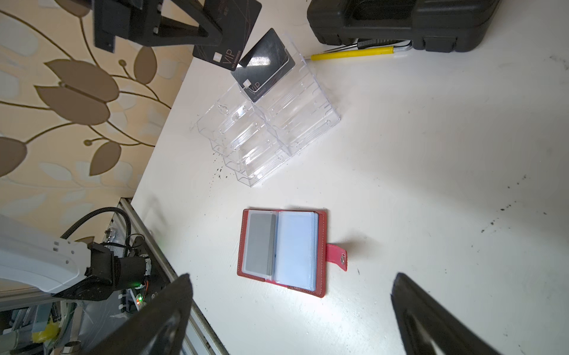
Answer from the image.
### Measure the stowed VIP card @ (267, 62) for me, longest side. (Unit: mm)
79

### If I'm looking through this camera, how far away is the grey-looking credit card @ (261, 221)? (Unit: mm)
326

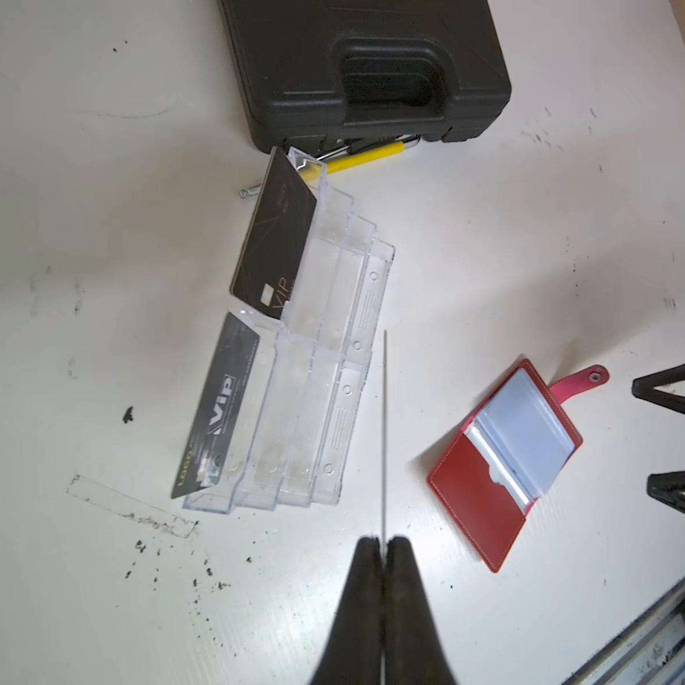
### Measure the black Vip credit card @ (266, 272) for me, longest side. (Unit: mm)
85

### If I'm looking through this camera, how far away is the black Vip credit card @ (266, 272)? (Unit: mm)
222

